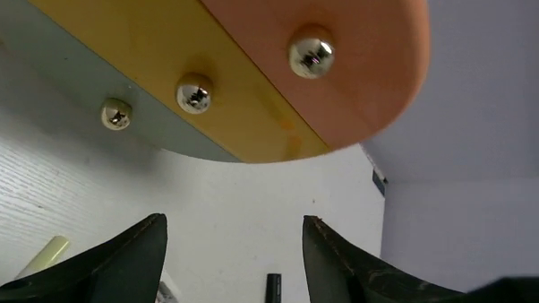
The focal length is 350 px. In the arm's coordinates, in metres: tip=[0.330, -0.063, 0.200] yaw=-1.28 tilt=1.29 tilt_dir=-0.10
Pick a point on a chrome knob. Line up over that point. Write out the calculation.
Chrome knob: pixel (311, 49)
Going straight down, the gripper lands at: (39, 234)
Error right in the image ~ 0.011 m
Error up in the image ~ 0.074 m
Image right, in the arm's axes = (cos(yaw), sin(yaw)) = (cos(-1.28), sin(-1.28)) = (0.287, -0.958)
Image up, in the arm's axes = (-sin(yaw), cos(yaw)) = (0.958, 0.287)
Move = error right * image right + error up * image up = 0.011 * (0.287, -0.958) + 0.074 * (0.958, 0.287) = (0.074, 0.011) m
Target = tip + move = (0.330, -0.063) + (0.074, 0.011) = (0.404, -0.052) m
Distance to move = sqrt(0.074**2 + 0.011**2) = 0.075 m
Lined up before moving (within 0.02 m)? 0.075 >= 0.02, so no
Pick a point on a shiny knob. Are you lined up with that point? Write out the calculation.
Shiny knob: pixel (115, 111)
Going straight down, the gripper lands at: (39, 234)
Error right in the image ~ 0.011 m
Error up in the image ~ 0.083 m
Image right, in the arm's axes = (cos(yaw), sin(yaw)) = (cos(-1.28), sin(-1.28)) = (0.287, -0.958)
Image up, in the arm's axes = (-sin(yaw), cos(yaw)) = (0.958, 0.287)
Move = error right * image right + error up * image up = 0.011 * (0.287, -0.958) + 0.083 * (0.958, 0.287) = (0.083, 0.013) m
Target = tip + move = (0.330, -0.063) + (0.083, 0.013) = (0.413, -0.050) m
Distance to move = sqrt(0.083**2 + 0.013**2) = 0.084 m
Lined up (within 0.02 m)? 0.084 >= 0.02, so no
